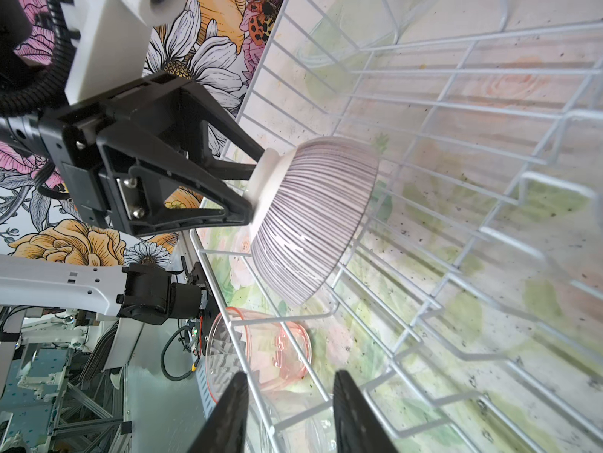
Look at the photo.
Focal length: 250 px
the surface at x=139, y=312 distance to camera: 375 millimeters
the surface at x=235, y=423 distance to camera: 67 millimeters
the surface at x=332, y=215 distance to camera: 128 millimeters
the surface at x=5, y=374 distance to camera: 547 millimeters
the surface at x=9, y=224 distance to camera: 530 millimeters
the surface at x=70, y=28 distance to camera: 124 millimeters
